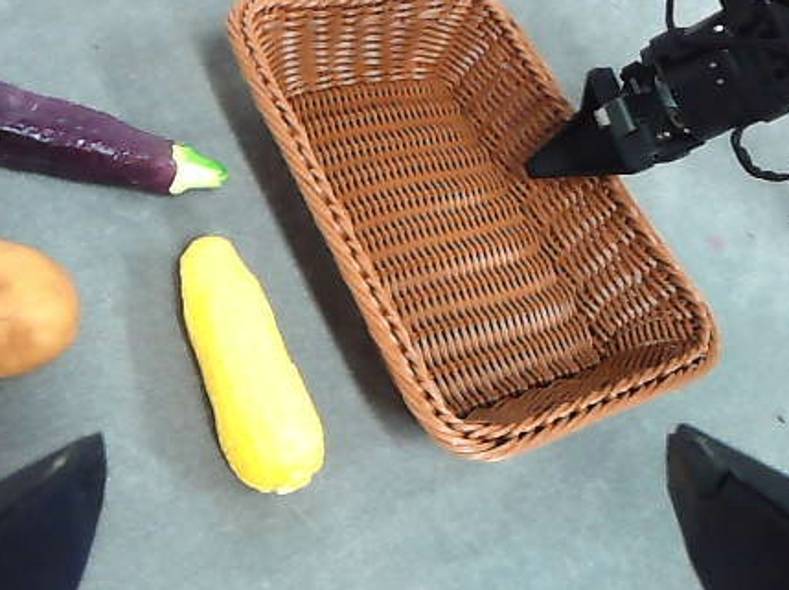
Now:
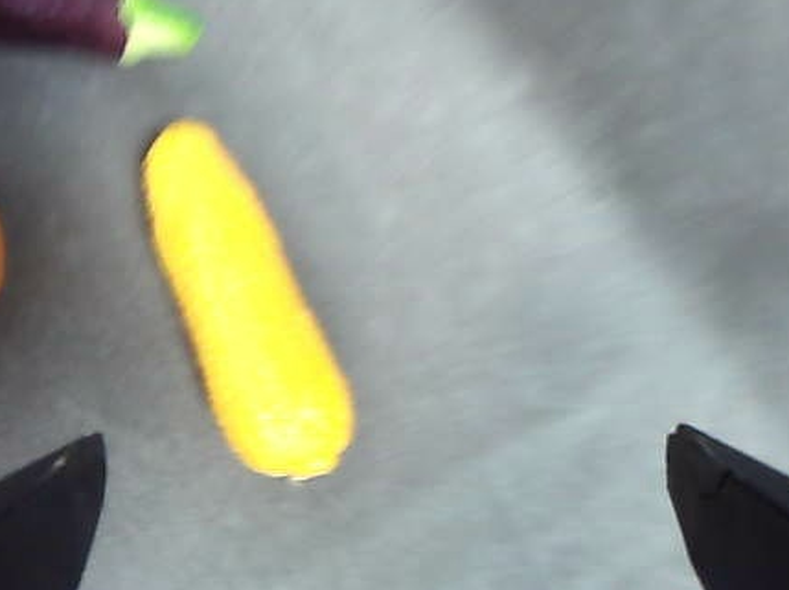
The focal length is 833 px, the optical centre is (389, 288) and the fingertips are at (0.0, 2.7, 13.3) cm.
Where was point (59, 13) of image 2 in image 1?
[129, 155]
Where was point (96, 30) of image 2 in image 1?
[154, 166]
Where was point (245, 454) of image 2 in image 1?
[241, 473]
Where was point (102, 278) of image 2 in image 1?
[143, 346]
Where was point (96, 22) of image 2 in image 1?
[155, 161]
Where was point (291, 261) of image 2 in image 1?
[283, 339]
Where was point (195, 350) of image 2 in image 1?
[208, 397]
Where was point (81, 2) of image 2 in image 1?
[145, 149]
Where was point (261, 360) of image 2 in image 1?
[258, 397]
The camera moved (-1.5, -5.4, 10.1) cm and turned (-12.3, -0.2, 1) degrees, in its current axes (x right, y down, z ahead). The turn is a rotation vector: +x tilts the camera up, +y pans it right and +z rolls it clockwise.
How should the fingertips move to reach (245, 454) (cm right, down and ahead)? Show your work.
Same point in image 1: (241, 473)
Lens distortion: small
Without the rotation = (241, 473) rotated by (12.3, 0.2, -1) degrees = (249, 294)
Shift in y = 294 - 454 = -160 px
Pixels from centre = 294 - 288 = 6 px
Depth = (focal length · move down - pixels from centre · move ahead) / shift = (833 · (-5.4) - 6 · 10.1) / (-160) = (-4498.2 - 60.6) / (-160) = -4558.8 / (-160) = 28.5 cm
Right of the camera = (x - centre x) · depth / focal length = (245 - 389) · 28.5 / 833 = -4.9 cm
Down from the camera = (y - centre y) · depth / focal length = (454 - 288) · 28.5 / 833 = 5.7 cm
Offset = (right, down, depth) - fingertips = (-4.9, 5.7, 28.5) - (0.0, 2.7, 13.3) = (-4.9, 3.0, 15.2) cm
If I closed now, would that point be between the fingertips? no
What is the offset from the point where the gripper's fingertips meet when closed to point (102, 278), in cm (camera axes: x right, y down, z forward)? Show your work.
Same point in image 1: (143, 346)
Lens distortion: small
Without the rotation = (143, 346) rotated by (12.3, 0.2, -1) degrees = (144, 171)
Shift in y = 171 - 278 = -107 px
Pixels from centre = 171 - 288 = -117 px
Depth = (focal length · move down - pixels from centre · move ahead) / shift = (833 · (-5.4) - (-117) · 10.1) / (-107) = (-4498.2 - (-1181.7)) / (-107) = -3316.5 / (-107) = 31.0 cm
Right of the camera = (x - centre x) · depth / focal length = (102 - 389) · 31.0 / 833 = -10.7 cm
Down from the camera = (y - centre y) · depth / focal length = (278 - 288) · 31.0 / 833 = -0.4 cm
Offset = (right, down, depth) - fingertips = (-10.7, -0.4, 31.0) - (0.0, 2.7, 13.3) = (-10.7, -3.1, 17.7) cm
If I closed now, would that point be between the fingertips? no
